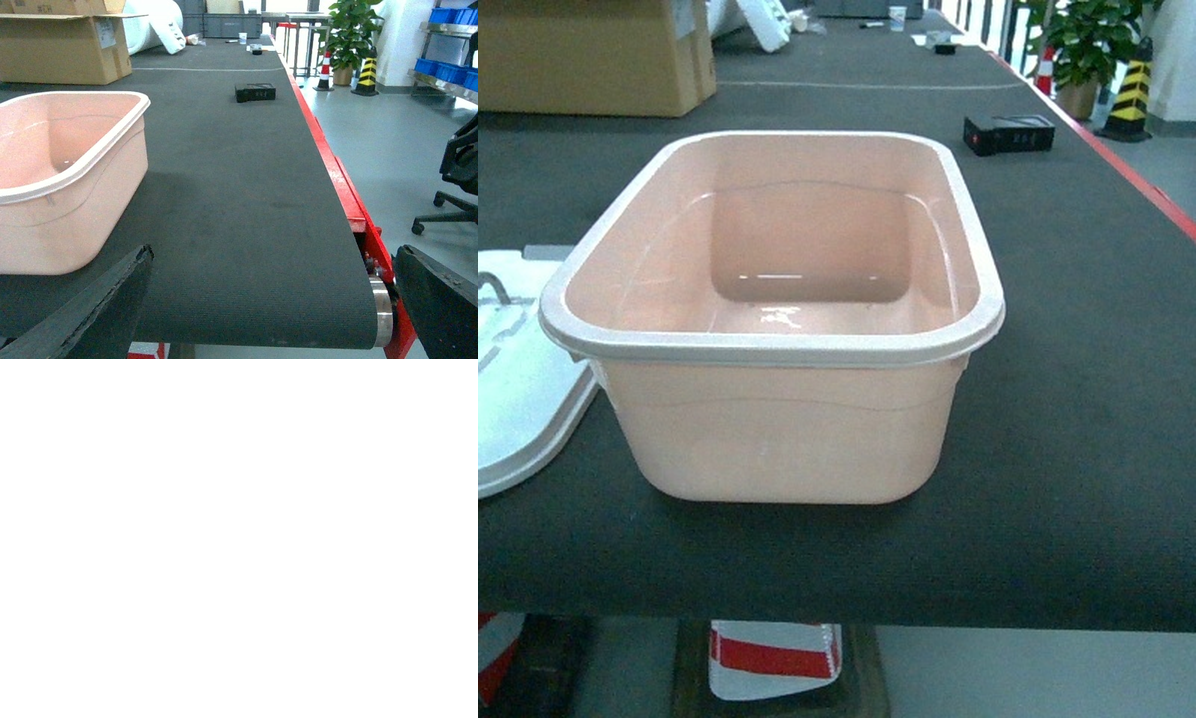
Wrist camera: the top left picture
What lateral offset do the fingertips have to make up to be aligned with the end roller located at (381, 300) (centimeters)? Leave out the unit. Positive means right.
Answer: 15.1
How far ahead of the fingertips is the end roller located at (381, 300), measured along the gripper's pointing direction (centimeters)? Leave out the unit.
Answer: 16.2
